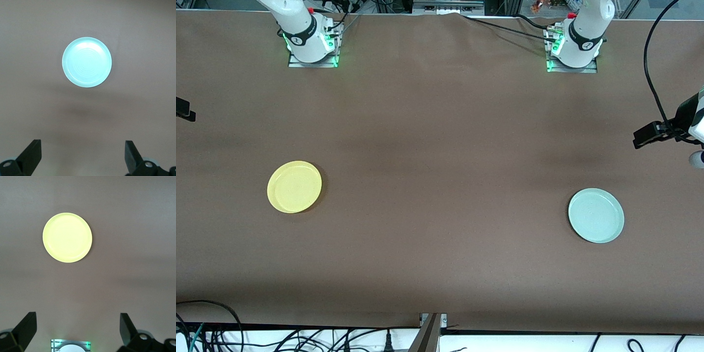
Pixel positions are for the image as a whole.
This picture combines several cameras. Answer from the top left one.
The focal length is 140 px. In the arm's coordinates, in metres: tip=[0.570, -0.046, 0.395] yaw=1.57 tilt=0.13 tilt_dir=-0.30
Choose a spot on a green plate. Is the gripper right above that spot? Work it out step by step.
Green plate: pixel (86, 62)
Going straight down, the gripper lands at: (93, 83)
Offset right in the picture ≈ -0.023 m
Offset up in the picture ≈ 0.084 m
Picture right, in the arm's axes = (cos(yaw), sin(yaw)) = (cos(1.57), sin(1.57)) = (0.001, 1.000)
Picture up, in the arm's axes = (-sin(yaw), cos(yaw)) = (-1.000, 0.001)
Move = offset right × picture right + offset up × picture up = -0.023 × (0.001, 1.000) + 0.084 × (-1.000, 0.001) = (-0.084, -0.023) m
New position = tip + move = (0.570, -0.046) + (-0.084, -0.023) = (0.486, -0.069) m
Length of the move = √((-0.084)² + (-0.023)²) = 0.087 m
Lined up (within 0.02 m)? 0.087 ≥ 0.02, so no
